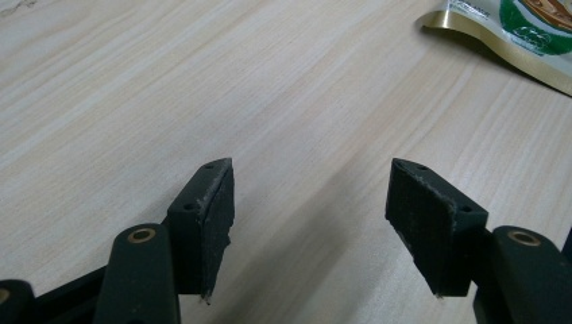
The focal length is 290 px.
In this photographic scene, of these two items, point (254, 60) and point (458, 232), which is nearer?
point (458, 232)

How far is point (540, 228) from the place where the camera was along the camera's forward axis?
137 millimetres

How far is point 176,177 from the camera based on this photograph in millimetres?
123

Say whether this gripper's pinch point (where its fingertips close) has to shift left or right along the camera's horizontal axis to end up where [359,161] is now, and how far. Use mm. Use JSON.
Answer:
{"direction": "right", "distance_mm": 25}

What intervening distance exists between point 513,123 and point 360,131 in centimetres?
8.8

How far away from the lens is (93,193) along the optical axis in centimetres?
11.7

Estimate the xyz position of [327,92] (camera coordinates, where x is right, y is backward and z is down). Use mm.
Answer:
(21, -148, -35)

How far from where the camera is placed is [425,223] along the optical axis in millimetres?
77

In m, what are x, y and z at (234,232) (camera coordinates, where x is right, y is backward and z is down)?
(-0.021, -0.119, 0.029)

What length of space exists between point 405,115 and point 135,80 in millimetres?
133

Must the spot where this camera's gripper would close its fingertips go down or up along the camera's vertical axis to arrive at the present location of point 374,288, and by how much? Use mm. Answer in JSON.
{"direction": "down", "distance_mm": 44}

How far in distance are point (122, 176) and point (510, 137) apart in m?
0.190

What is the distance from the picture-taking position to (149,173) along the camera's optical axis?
0.122m

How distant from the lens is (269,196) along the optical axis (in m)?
0.126

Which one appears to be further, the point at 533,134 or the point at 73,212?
the point at 533,134

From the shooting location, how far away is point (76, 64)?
0.135 meters

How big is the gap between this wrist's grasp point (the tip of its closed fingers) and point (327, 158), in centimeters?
2.5

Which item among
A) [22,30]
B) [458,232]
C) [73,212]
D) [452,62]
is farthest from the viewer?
[452,62]

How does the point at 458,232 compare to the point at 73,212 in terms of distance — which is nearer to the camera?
the point at 458,232

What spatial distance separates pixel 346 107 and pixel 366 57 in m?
0.035

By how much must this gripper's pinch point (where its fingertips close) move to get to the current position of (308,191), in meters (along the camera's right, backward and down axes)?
(0.000, -0.015, 0.005)

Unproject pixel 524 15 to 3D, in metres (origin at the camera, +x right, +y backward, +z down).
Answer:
(0.131, -0.160, -0.081)

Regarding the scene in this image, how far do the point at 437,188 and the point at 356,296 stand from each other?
63 millimetres

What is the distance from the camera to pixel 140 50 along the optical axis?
0.142 meters

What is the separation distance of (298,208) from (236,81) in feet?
0.225

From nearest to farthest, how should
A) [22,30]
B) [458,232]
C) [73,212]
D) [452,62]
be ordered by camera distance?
[458,232] < [73,212] < [22,30] < [452,62]

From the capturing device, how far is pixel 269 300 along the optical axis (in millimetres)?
112
